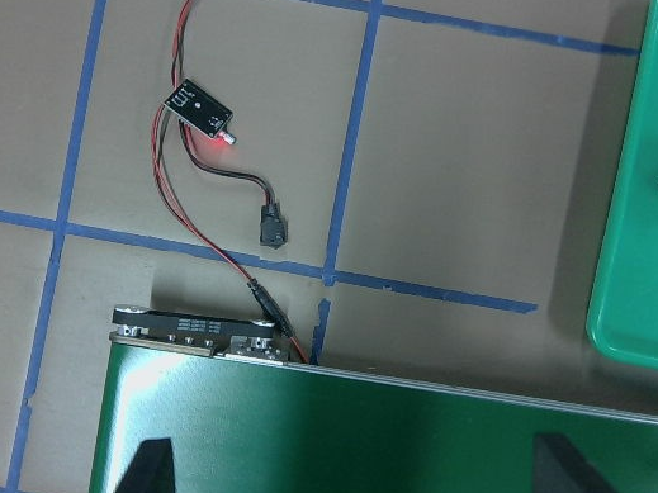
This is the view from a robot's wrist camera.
the spot at pixel [176, 421] depth value: 43.9 cm
depth to the spot at pixel [45, 199]: 51.0 cm
direct distance the spot at pixel [618, 113]–the spot at pixel [176, 421]: 45.8 cm
the spot at pixel [5, 23] range from camera: 51.0 cm
depth of the spot at pixel [318, 34]: 52.2 cm
measured depth of the spot at pixel [96, 240]: 51.1 cm
